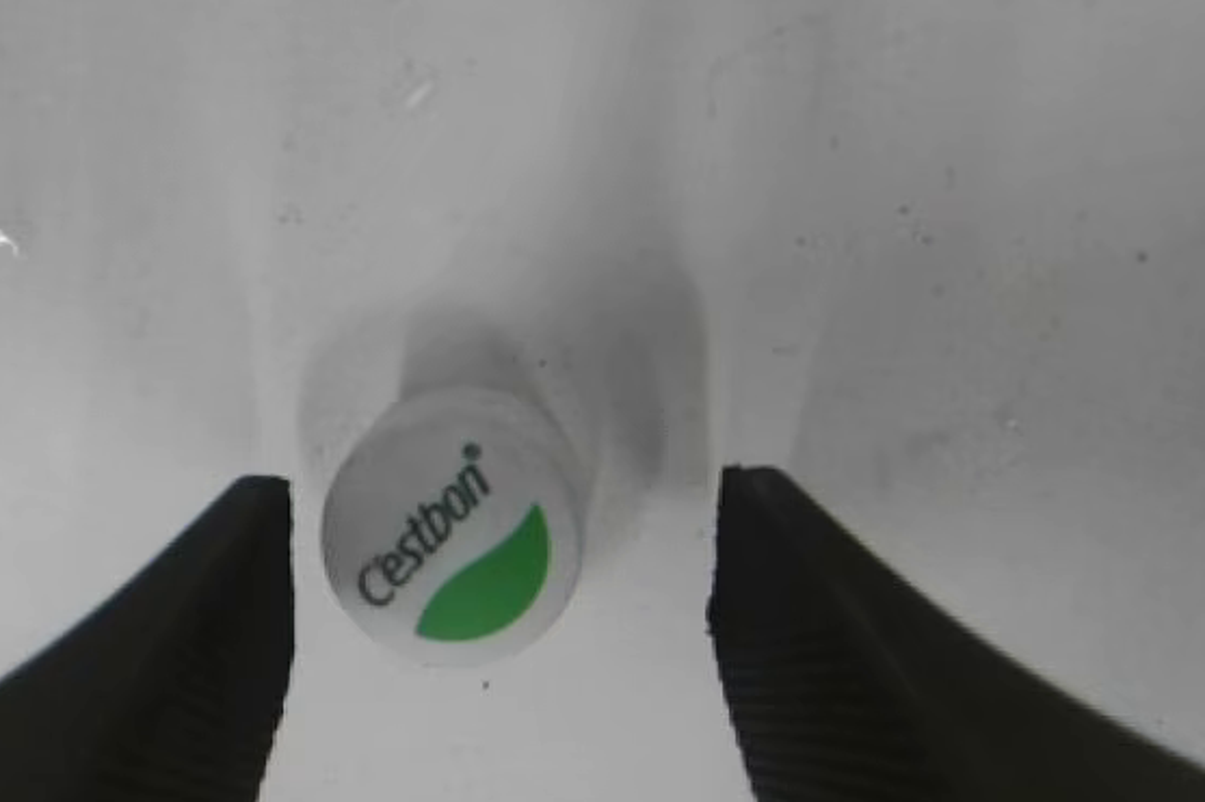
Operator: Give your best guess for how wide the cap at pixel <451, 554> is. In cm, please.
Robot: 3.2
